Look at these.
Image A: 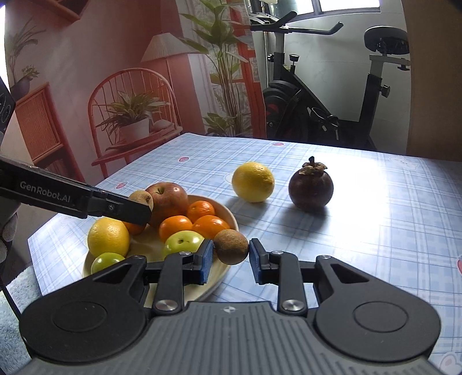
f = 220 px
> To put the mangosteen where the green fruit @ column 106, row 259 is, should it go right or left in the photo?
left
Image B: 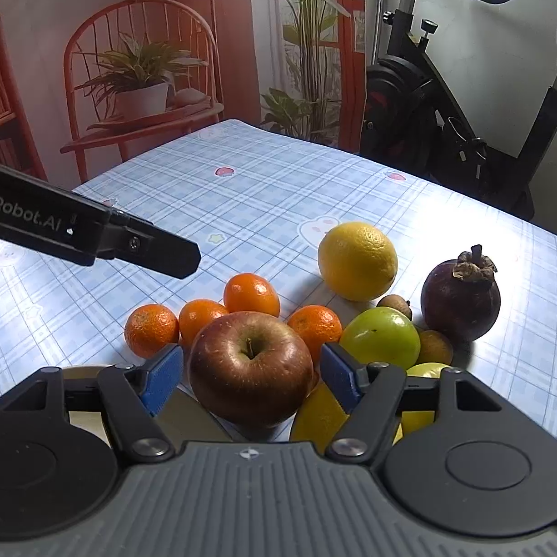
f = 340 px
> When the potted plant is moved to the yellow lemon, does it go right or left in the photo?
right
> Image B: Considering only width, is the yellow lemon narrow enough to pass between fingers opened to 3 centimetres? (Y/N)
N
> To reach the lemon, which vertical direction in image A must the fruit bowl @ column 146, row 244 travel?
up
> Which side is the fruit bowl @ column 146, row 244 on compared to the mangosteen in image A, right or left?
left
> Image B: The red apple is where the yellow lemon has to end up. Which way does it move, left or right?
left
